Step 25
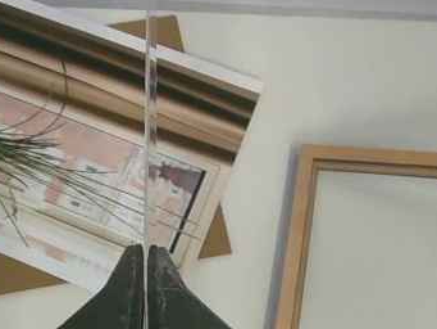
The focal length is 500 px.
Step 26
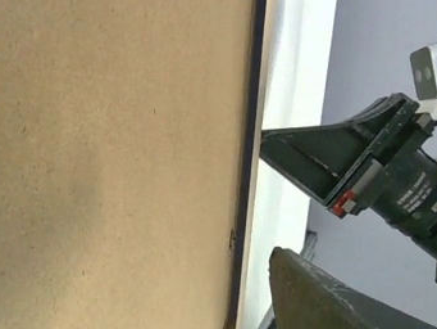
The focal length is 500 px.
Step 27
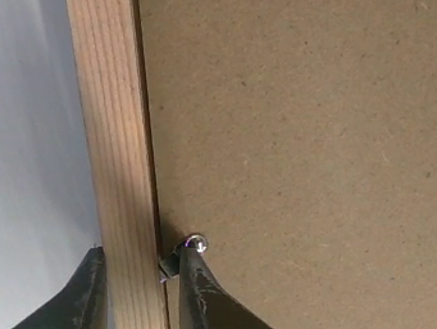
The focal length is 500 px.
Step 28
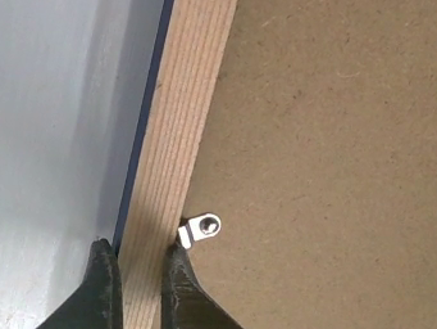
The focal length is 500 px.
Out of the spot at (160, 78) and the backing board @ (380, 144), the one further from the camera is the backing board @ (380, 144).
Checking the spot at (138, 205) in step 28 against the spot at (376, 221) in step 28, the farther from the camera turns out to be the spot at (376, 221) in step 28.
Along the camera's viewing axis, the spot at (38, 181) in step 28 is 13.5 cm out.
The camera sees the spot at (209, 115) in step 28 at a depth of 13.6 cm.
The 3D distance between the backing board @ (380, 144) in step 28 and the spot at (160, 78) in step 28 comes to 7.1 cm.
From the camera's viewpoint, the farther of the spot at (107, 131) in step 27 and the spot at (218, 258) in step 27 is the spot at (218, 258) in step 27.
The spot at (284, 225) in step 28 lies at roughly 15.3 cm from the camera.
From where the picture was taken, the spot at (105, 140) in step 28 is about 13.6 cm away.
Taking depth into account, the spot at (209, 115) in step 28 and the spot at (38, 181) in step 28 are 5.2 cm apart.
